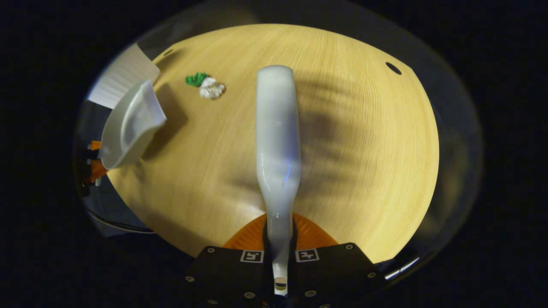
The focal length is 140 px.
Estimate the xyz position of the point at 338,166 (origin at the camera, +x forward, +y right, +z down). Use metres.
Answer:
(0.162, 0.081, 0.013)

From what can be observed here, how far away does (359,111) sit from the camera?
165 mm

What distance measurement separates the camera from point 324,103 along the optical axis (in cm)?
17.0

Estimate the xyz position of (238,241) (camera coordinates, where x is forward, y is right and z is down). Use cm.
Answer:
(8.5, -2.8, 7.4)

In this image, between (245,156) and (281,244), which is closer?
(281,244)

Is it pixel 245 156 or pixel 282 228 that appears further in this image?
pixel 245 156

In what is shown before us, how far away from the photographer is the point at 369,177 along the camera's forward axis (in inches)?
6.16

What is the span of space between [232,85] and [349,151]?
0.679 ft

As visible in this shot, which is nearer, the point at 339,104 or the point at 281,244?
the point at 281,244

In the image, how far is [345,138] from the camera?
0.538 ft

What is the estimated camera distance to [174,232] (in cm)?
16.9

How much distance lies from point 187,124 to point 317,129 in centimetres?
19.3

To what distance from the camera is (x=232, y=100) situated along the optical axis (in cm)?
18.0

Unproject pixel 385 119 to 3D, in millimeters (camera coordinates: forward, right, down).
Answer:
(160, 180, -71)

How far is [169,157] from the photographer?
177 millimetres

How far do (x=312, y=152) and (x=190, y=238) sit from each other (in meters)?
0.258

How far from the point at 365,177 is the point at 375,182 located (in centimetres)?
2.2

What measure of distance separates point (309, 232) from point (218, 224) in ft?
0.437

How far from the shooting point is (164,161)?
177 mm

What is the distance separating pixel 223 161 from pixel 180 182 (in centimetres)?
8.8

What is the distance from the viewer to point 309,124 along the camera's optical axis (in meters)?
0.170
